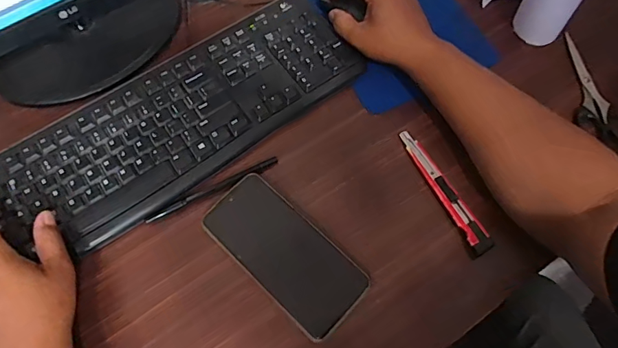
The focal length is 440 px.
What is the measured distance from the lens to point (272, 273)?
0.414m

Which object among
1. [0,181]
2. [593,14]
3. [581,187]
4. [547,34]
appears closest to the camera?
[581,187]

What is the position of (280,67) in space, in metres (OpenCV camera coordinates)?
(-0.033, -0.124, 0.499)

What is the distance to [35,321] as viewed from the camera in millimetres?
346

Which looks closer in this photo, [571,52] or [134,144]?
[134,144]

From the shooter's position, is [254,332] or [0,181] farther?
[0,181]

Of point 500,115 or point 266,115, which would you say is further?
point 266,115

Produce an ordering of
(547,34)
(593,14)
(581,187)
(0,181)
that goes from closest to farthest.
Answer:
(581,187) < (0,181) < (547,34) < (593,14)

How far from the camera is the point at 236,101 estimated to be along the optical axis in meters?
0.484

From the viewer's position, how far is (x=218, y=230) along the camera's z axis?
1.418ft

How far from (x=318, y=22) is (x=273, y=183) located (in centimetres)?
21.0

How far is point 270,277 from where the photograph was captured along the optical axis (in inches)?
16.28

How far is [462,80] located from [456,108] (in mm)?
28

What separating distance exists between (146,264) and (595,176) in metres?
0.414

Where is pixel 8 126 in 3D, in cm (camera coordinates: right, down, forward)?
(-36.8, -5.8, 52.2)

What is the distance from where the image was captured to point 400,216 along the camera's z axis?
44.5cm

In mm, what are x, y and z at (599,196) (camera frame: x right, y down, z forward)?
(240, 18, 372)

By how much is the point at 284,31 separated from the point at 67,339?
38.5 cm

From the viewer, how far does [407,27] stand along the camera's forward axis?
0.450 metres

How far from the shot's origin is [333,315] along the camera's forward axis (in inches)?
15.90

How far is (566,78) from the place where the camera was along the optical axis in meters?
0.510

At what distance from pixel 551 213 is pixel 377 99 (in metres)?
0.207

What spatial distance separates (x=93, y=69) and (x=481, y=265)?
0.512 meters
